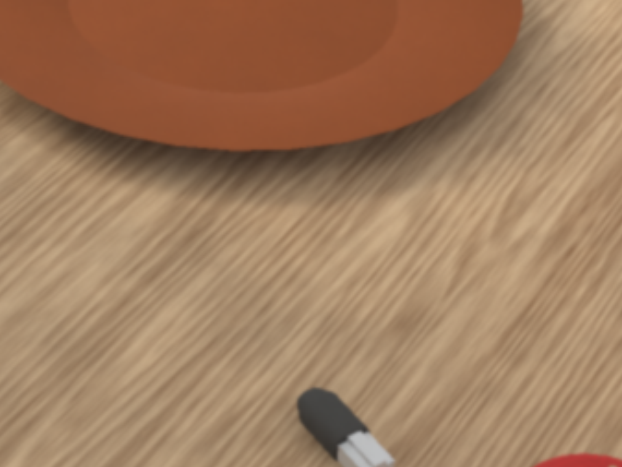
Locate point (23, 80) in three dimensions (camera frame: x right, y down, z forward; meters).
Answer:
(-0.116, -0.061, 0.706)

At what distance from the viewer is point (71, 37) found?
0.746 metres

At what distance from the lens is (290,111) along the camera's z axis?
2.318 feet

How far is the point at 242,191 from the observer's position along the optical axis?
0.682 m

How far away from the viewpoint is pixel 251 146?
0.680 metres

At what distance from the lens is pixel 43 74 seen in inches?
28.04

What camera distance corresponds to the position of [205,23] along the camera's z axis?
76.5 centimetres

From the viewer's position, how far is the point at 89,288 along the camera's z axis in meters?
0.633

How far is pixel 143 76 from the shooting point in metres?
0.730

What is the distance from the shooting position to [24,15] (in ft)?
2.458
